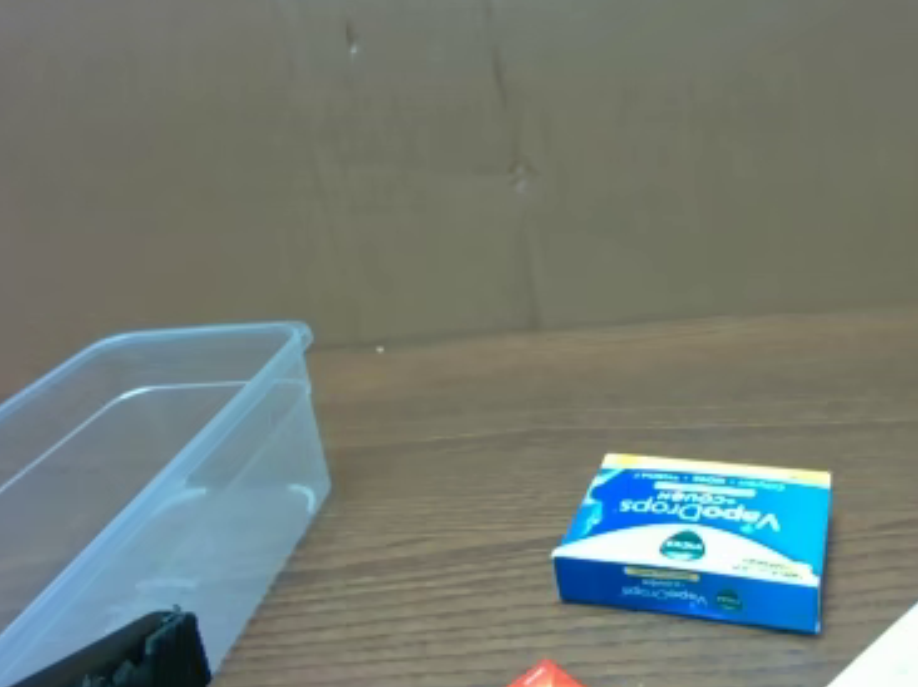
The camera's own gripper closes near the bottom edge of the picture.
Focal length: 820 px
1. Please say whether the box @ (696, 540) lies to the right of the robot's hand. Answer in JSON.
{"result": true}
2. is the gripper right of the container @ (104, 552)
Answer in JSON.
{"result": true}
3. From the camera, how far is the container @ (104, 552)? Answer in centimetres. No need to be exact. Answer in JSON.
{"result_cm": 28}
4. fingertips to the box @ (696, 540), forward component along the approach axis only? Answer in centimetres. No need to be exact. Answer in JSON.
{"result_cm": 22}
